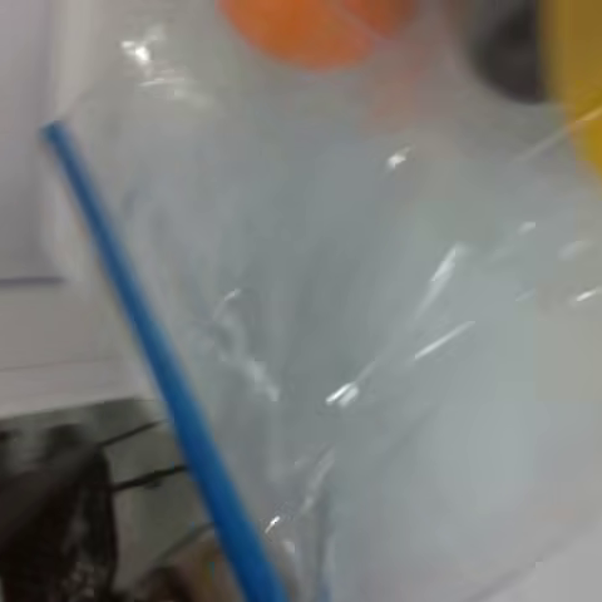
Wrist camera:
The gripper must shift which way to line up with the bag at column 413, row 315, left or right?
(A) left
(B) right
(B)
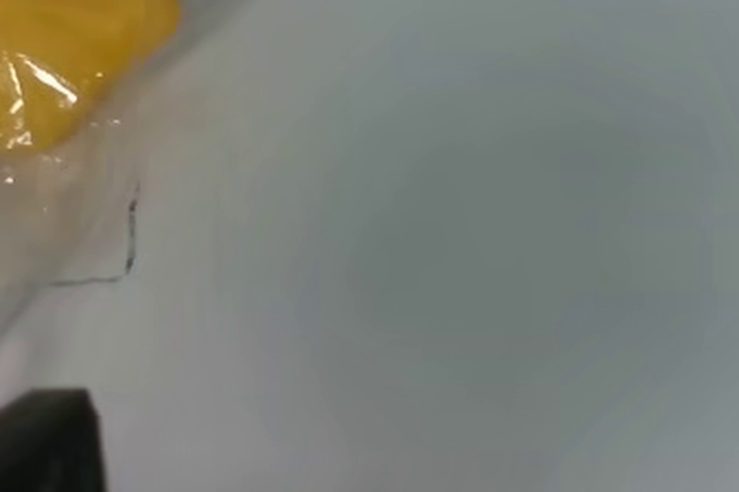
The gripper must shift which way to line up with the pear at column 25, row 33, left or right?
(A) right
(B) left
(B)
